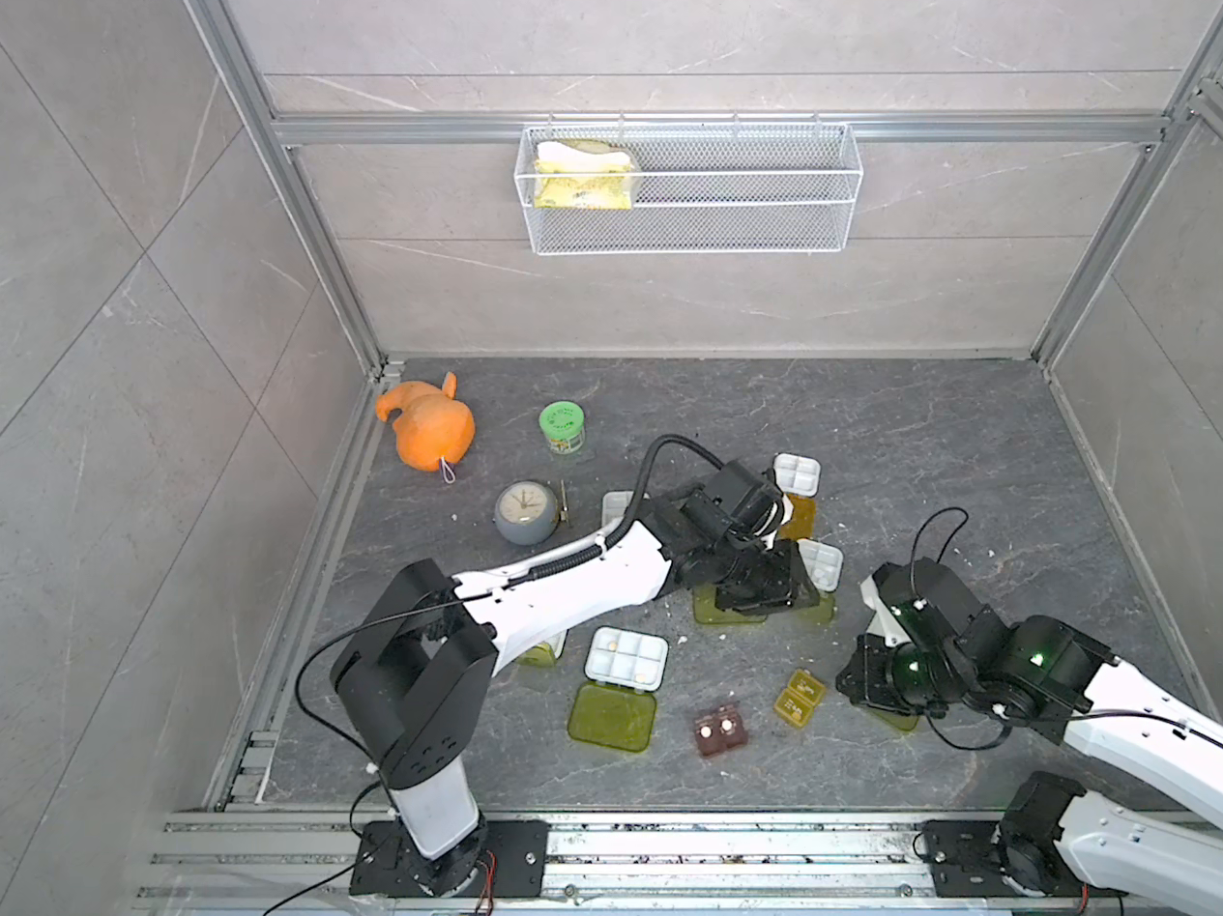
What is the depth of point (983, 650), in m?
0.58
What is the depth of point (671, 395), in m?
1.18
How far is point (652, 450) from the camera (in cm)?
70.8
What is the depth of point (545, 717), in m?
0.85
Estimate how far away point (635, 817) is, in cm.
78.3
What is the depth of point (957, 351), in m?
1.26
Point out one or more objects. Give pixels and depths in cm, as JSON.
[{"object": "orange plush toy", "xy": [433, 427], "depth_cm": 103.0}, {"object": "green lidded round jar", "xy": [562, 422], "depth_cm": 107.6}]
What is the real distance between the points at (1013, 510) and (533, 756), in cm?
74.7
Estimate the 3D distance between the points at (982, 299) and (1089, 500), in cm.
36.3
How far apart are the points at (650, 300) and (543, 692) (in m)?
0.63
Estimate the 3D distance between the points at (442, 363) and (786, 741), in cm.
82.1
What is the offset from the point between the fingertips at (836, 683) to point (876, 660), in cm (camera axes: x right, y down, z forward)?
1.9, -5.5, -8.6
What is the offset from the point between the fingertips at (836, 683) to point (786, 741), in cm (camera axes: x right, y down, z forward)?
-4.5, 9.3, 6.5
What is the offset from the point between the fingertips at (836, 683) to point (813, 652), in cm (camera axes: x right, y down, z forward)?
-0.1, 0.8, 12.5
